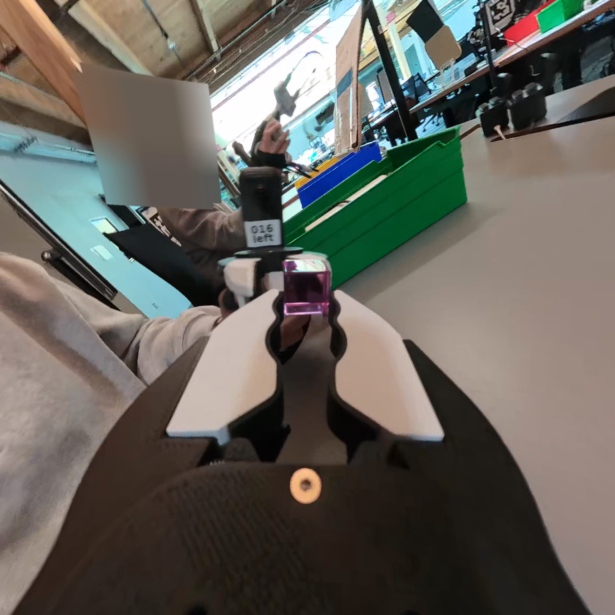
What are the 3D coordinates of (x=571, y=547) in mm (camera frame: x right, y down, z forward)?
(109, 99, 107)

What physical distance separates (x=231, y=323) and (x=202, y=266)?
3.591ft

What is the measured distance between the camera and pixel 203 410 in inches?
2.70

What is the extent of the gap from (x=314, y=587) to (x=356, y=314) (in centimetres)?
8.3

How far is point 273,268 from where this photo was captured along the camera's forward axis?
0.851ft

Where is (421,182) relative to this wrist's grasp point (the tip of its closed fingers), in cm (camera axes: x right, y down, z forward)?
(15.8, -16.6, 21.2)

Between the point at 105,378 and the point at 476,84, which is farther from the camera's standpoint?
the point at 476,84

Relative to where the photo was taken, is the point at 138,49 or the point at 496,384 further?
the point at 138,49

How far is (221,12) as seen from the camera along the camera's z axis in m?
4.233

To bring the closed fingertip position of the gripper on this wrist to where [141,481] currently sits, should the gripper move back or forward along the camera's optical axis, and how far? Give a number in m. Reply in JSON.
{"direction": "back", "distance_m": 0.092}

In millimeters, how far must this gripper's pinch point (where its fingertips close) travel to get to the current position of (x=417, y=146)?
434

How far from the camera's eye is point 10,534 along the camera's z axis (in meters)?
0.185

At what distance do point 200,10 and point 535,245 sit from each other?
543.4 cm

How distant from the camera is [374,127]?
3740mm

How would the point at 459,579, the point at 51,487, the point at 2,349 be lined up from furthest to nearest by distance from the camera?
the point at 2,349 → the point at 51,487 → the point at 459,579

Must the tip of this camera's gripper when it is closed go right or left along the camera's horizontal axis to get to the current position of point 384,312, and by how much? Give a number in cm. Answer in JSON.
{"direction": "right", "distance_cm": 8.8}

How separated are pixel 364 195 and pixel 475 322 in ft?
0.717

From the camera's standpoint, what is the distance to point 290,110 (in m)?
0.753

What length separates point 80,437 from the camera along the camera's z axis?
255mm

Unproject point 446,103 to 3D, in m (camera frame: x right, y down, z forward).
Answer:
(1.228, -1.806, 2.282)

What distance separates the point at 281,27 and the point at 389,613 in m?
7.168

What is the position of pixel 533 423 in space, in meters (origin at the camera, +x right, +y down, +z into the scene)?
(0.127, 0.065, 0.145)

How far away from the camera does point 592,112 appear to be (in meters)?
0.391

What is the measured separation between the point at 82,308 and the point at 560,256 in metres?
0.540

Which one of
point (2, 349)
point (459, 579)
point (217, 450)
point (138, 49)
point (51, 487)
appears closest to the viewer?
point (459, 579)

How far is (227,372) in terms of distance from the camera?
0.080 meters

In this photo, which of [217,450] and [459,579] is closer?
[459,579]
